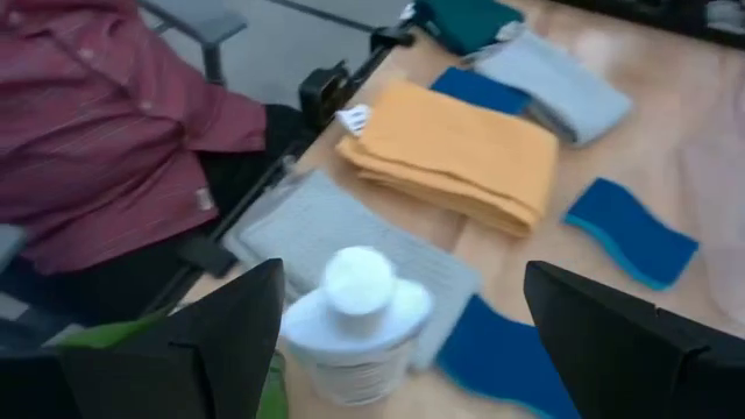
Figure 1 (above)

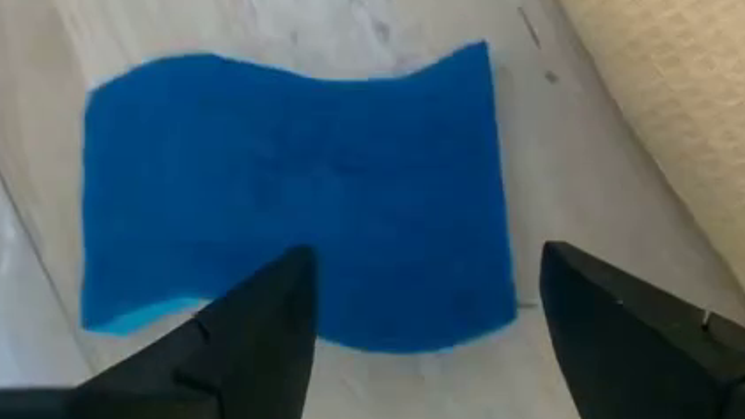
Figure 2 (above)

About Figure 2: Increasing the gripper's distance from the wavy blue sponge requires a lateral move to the right.
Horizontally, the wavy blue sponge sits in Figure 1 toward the right.
